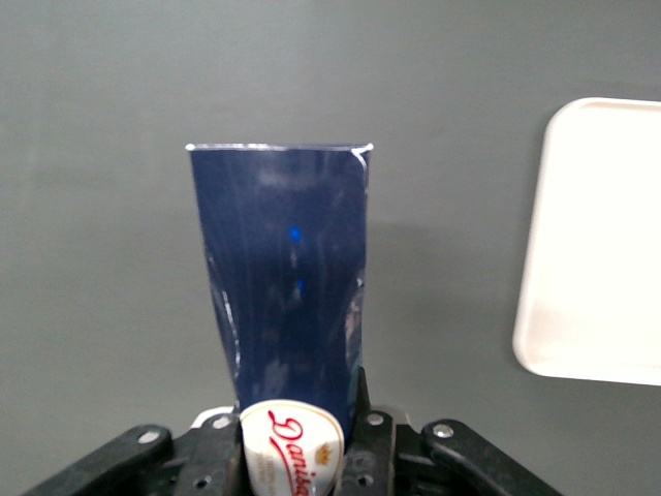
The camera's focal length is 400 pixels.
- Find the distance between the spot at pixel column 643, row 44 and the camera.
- 34.7 centimeters
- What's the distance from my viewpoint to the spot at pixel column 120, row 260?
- 39.5 centimeters
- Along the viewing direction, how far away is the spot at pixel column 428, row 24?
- 34.7 centimeters
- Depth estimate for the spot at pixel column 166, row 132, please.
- 36.8 centimeters
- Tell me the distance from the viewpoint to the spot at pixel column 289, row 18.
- 34.7 centimeters
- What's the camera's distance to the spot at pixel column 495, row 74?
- 35.4 centimeters
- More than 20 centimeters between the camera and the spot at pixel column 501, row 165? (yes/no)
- yes
